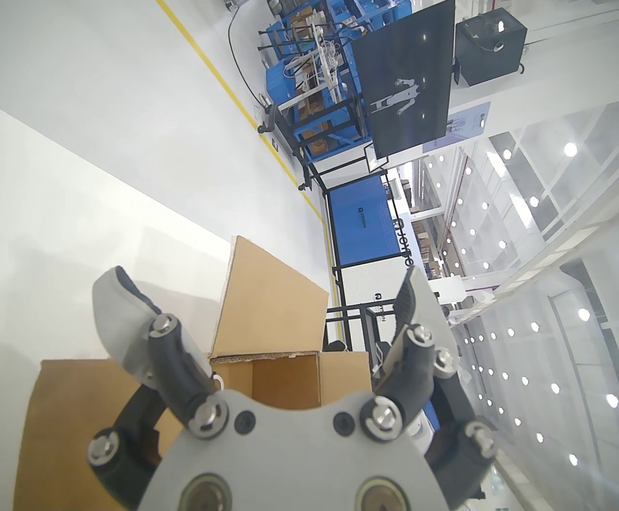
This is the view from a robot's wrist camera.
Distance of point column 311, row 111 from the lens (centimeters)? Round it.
288
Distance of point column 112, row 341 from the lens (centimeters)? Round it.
8
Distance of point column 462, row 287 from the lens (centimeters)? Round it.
416
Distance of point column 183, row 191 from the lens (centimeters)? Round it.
126
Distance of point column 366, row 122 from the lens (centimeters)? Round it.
254
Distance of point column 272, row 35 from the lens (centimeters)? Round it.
305
